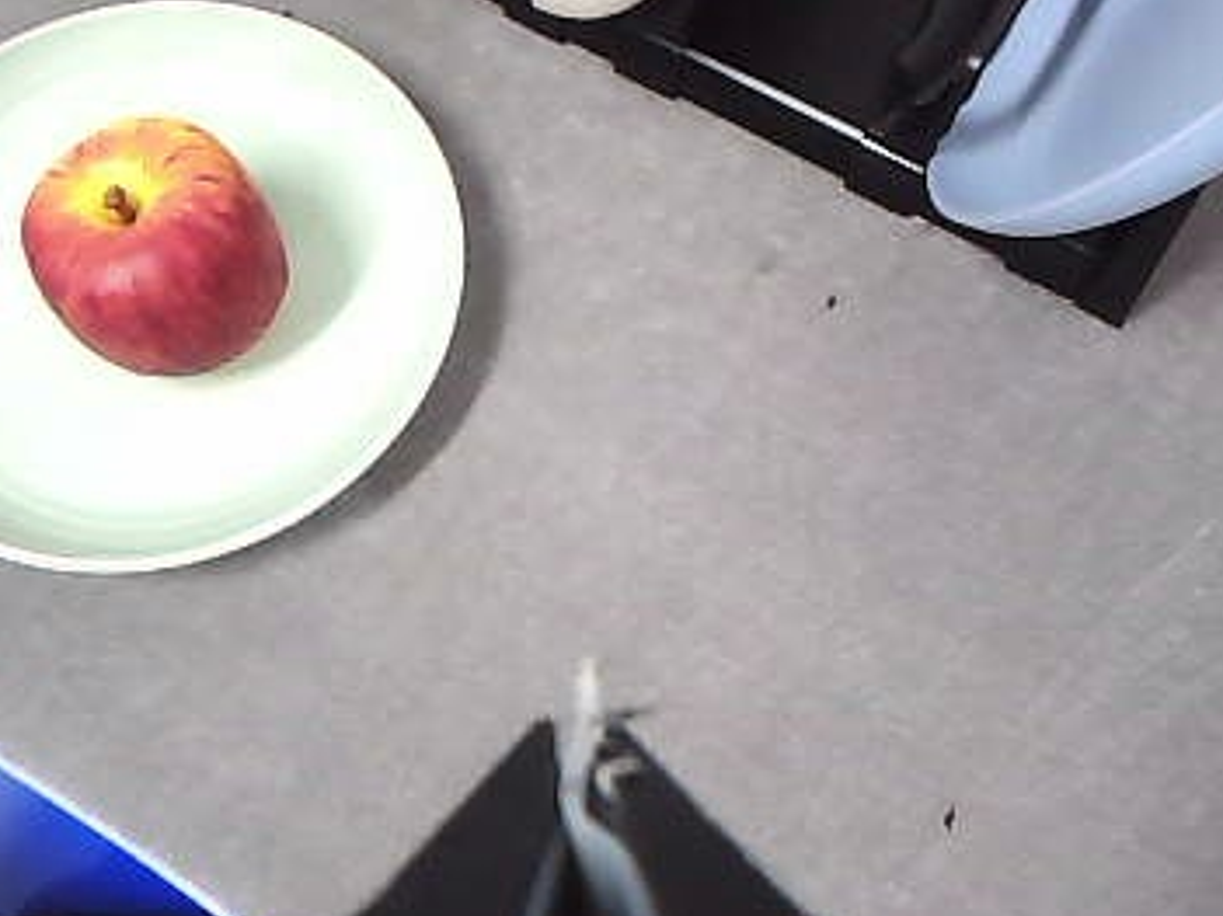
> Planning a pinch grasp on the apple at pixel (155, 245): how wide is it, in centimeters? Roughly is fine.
7 centimeters.
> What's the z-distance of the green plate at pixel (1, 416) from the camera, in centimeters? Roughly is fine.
49 centimeters.
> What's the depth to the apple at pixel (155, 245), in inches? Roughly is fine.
17 inches.
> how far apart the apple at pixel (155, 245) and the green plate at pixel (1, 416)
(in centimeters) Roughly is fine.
9 centimeters.
